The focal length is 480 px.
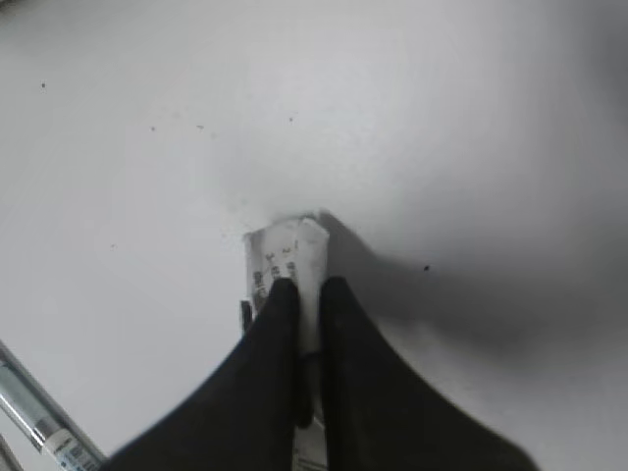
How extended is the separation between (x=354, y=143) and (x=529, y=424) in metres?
0.080

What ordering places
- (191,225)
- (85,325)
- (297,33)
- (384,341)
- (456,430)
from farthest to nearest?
(85,325), (191,225), (297,33), (384,341), (456,430)

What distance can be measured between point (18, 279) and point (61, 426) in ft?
0.183

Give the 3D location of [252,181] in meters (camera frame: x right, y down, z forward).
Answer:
(-0.016, -0.009, 0.124)

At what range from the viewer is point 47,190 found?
146 mm

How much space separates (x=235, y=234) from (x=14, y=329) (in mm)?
96

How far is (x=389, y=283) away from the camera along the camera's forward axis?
0.120m

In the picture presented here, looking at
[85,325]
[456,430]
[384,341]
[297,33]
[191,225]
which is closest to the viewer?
[456,430]

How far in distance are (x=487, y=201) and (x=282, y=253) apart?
50mm

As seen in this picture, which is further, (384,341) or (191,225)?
(191,225)

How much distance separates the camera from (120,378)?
0.157m

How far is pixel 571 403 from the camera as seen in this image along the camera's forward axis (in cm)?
11.4

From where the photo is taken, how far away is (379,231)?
11.7 centimetres

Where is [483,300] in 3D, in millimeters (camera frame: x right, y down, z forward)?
(40, 20, 114)

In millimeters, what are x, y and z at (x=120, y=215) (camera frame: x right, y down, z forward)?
(-56, -1, 140)

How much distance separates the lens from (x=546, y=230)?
10.5 cm

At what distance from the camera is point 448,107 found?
105mm

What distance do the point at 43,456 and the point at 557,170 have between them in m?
0.198

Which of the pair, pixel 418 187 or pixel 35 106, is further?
pixel 35 106

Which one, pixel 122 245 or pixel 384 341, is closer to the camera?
pixel 384 341

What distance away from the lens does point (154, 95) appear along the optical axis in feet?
0.414

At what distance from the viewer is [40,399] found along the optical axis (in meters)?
0.172
